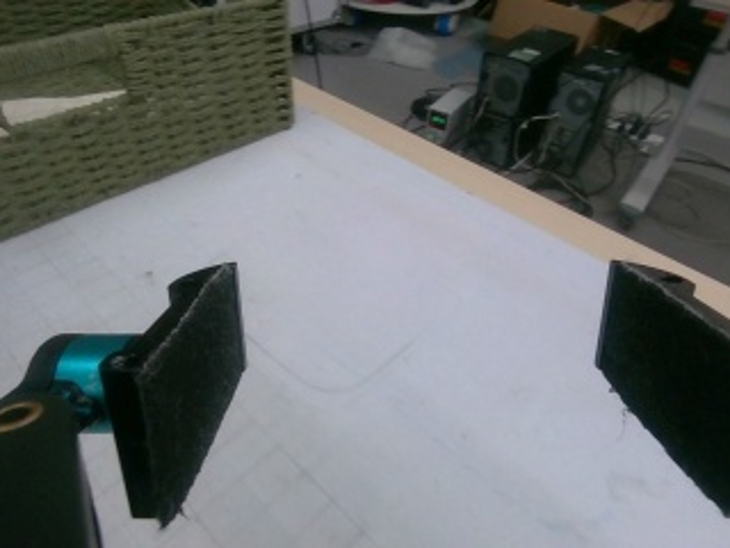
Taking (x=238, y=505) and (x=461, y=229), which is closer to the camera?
(x=238, y=505)

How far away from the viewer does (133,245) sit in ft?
1.163

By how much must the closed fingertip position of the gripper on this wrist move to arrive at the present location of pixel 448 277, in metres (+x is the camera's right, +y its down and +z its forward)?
(0.049, -0.006, 0.234)

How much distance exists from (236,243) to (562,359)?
235 mm

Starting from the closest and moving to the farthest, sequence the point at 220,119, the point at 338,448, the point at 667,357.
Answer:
the point at 667,357 < the point at 338,448 < the point at 220,119

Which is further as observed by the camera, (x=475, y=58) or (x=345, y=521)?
(x=475, y=58)

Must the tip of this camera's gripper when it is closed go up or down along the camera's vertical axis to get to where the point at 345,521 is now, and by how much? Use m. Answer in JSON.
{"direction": "down", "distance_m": 0.104}

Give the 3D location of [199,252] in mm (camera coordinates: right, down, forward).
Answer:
(-118, -15, 353)

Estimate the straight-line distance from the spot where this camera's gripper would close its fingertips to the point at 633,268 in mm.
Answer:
46

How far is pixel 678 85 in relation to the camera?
7.792 ft

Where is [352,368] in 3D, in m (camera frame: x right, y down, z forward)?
(-0.007, 0.055, 0.286)

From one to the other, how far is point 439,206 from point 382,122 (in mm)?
189

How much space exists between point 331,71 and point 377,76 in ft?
0.697

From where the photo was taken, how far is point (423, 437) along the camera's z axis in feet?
0.842

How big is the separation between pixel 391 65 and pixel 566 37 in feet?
3.034

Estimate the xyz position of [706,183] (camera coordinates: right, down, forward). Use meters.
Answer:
(1.200, -0.317, 1.721)

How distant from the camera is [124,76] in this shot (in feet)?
1.166

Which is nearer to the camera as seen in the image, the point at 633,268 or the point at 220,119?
the point at 633,268

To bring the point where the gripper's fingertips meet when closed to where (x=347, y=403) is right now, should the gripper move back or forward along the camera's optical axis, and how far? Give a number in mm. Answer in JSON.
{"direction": "forward", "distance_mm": 157}

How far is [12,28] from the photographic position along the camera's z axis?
1.634 feet

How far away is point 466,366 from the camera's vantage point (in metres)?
0.291

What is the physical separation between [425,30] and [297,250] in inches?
107.84

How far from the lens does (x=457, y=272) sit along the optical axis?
0.351 metres

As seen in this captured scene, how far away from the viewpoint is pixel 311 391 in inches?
10.79

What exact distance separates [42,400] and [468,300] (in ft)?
0.955

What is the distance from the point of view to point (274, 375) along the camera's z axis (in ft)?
0.919

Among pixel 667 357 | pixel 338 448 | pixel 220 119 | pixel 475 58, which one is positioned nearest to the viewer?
pixel 667 357
